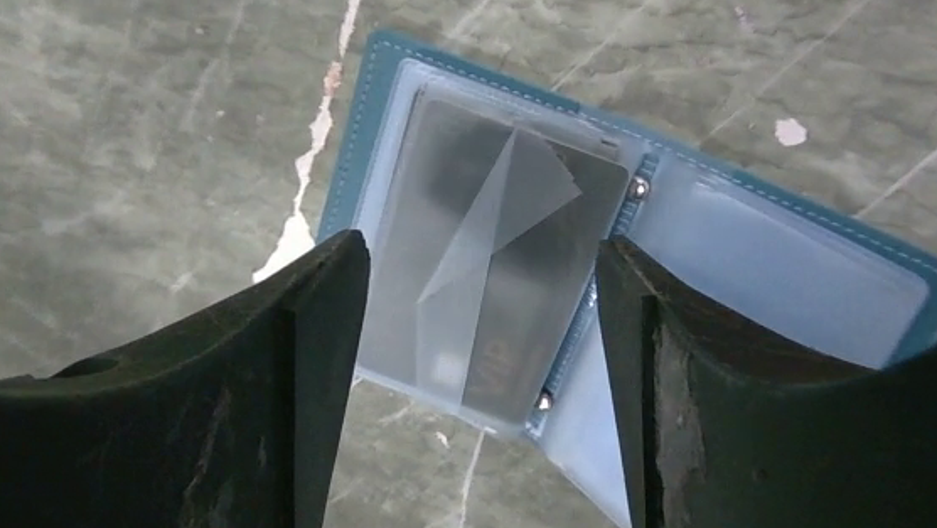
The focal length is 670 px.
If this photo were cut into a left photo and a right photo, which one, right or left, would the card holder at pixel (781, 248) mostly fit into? right
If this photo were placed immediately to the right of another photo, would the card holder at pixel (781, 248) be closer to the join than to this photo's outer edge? no
